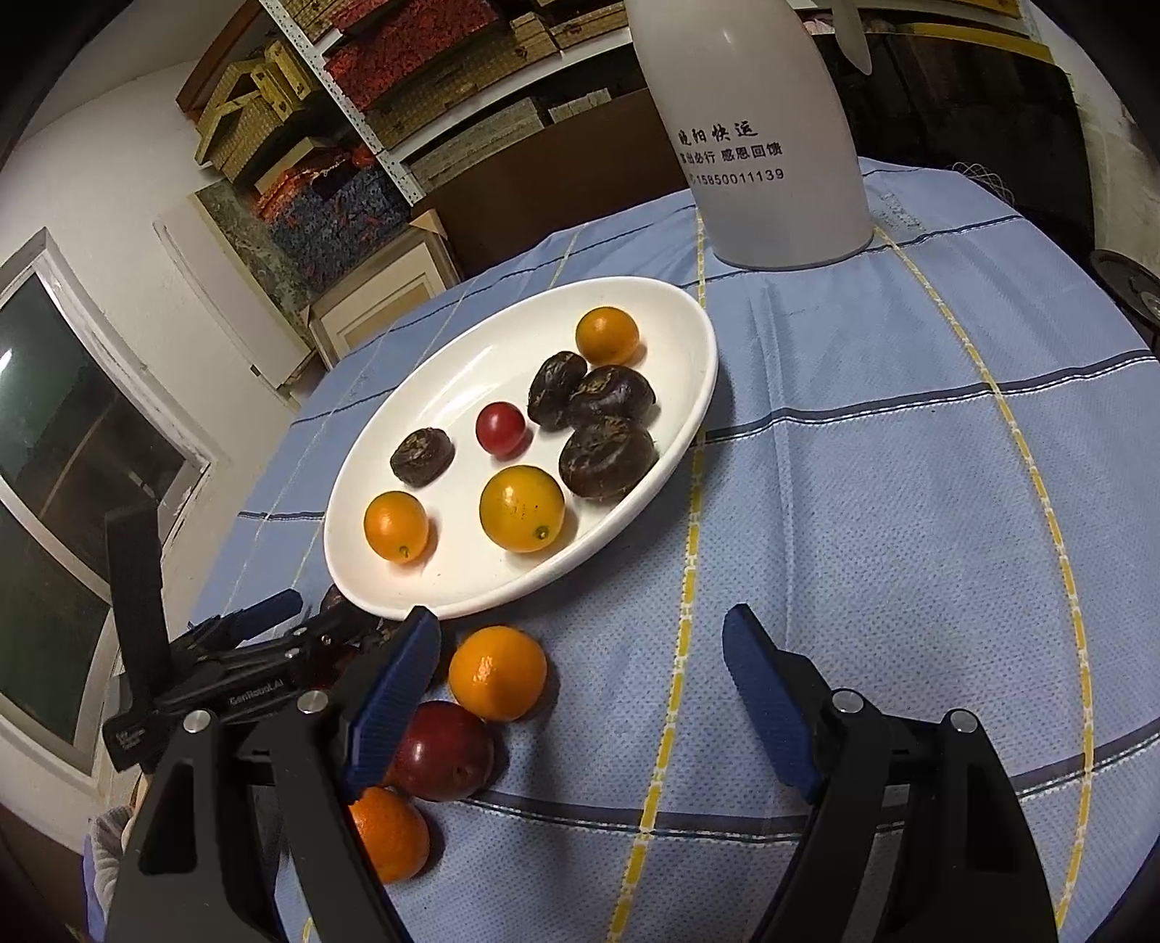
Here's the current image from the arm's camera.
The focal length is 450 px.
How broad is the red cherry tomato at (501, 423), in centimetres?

It's about 3 centimetres across.

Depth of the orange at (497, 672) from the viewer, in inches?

Around 6 inches.

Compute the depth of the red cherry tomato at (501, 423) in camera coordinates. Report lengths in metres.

The camera is 0.24 metres from the red cherry tomato at (501, 423).

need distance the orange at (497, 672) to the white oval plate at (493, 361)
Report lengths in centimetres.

About 25 centimetres.

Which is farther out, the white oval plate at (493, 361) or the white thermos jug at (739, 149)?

The white oval plate sits farther back.

